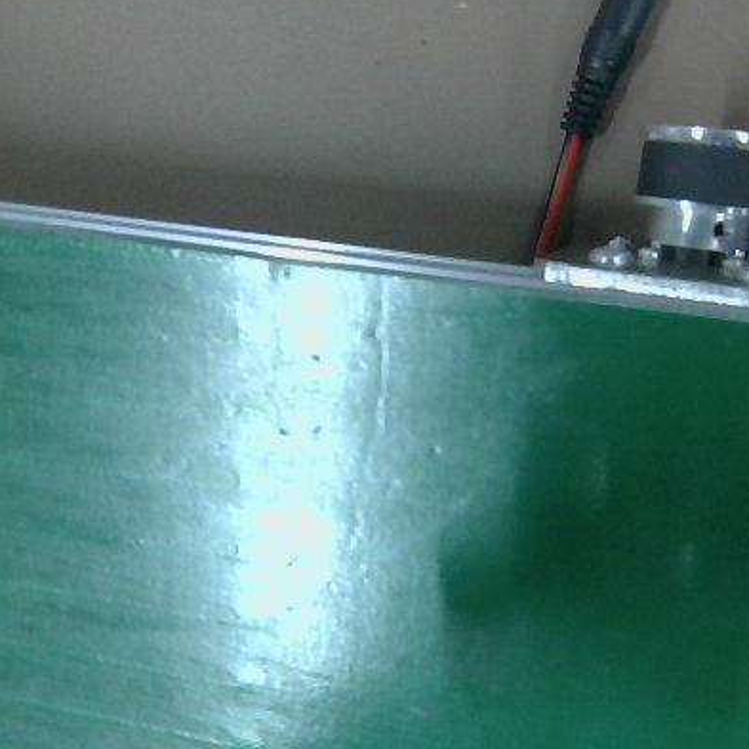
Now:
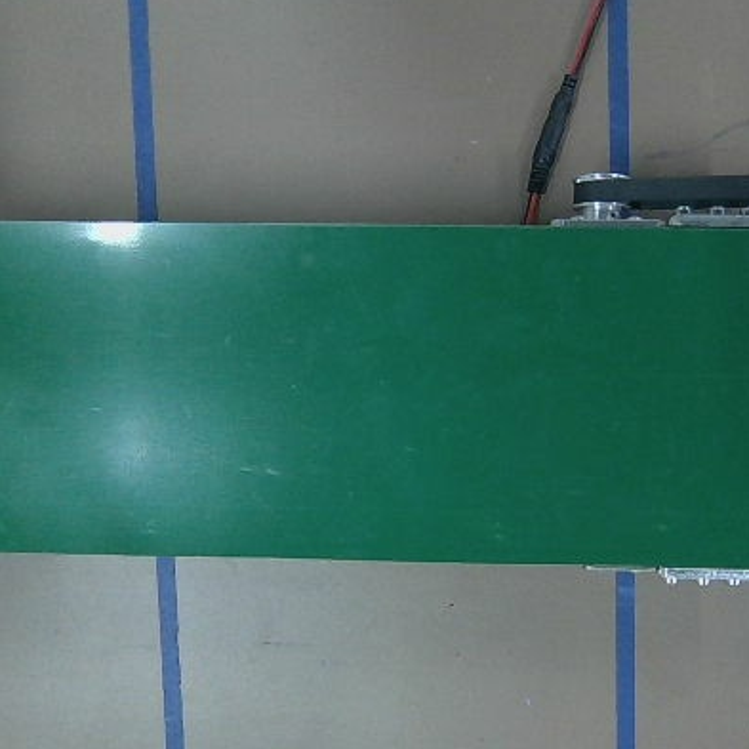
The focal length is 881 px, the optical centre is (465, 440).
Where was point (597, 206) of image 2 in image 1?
[688, 211]
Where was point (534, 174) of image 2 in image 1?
[579, 93]
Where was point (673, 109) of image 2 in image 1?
out of view
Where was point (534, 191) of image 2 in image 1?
[575, 131]
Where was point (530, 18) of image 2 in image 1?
out of view
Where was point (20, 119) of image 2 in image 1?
out of view
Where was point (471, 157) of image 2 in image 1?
[454, 41]
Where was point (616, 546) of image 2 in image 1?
out of view
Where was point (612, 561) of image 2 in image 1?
out of view
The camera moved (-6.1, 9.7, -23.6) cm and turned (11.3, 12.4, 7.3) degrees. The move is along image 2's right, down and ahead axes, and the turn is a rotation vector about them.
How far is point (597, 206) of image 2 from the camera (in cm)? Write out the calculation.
Match in image 1: (688, 211)
Lens distortion: small
Without the rotation = (688, 211) rotated by (-11.3, -12.4, -7.3) degrees = (471, 381)
Disparity in y = 381 - 206 = 175 px
Pixels from centre = 381 - 440 = -59 px
Depth = (focal length * move down - pixels from centre * move ahead) / disparity = (881 * 9.7 - (-59) * (-23.6)) / 175 = (8545.7 - 1392.4) / 175 = 7153.3 / 175 = 40.9 cm
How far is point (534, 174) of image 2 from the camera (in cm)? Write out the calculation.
Match in image 1: (579, 93)
Lens distortion: small
Without the rotation = (579, 93) rotated by (-11.3, -12.4, -7.3) degrees = (355, 283)
Disparity in x = 355 - 534 = -179 px
Pixels from centre = 355 - 465 = -110 px
Depth = (focal length * move right - pixels from centre * move ahead) / disparity = (881 * (-6.1) - (-110) * (-23.6)) / (-179) = (-5374.1 - 2596) / (-179) = -7970.1 / (-179) = 44.5 cm
